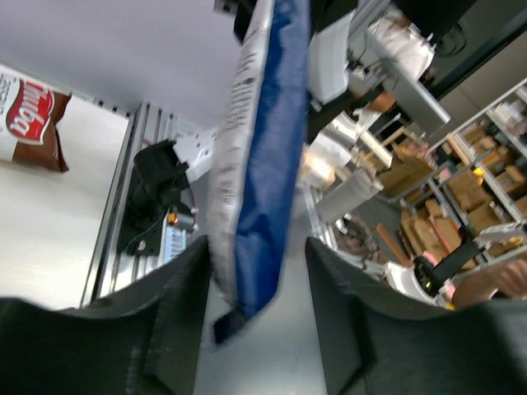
How far must the fingertips go to be at the bag located at (x=257, y=154)? Roughly is fine. Spell it out.
Answer: Two inches
